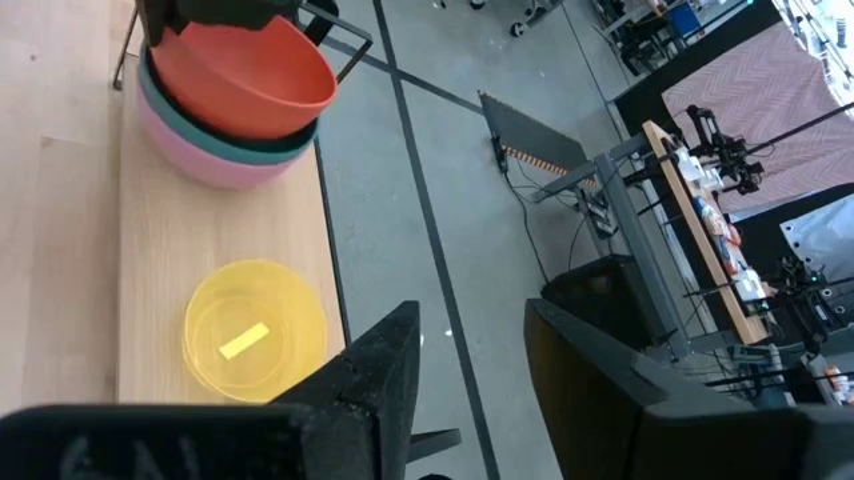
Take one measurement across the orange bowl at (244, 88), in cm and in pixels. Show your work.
True size ≈ 13.6 cm
Edge pixels: (164, 85), (333, 74)
Size in pixels = √((333 - 164)² + (85 - 74)²) = 169 px
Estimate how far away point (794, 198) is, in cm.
335.8
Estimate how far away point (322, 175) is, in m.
1.701
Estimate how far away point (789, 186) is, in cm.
333.0
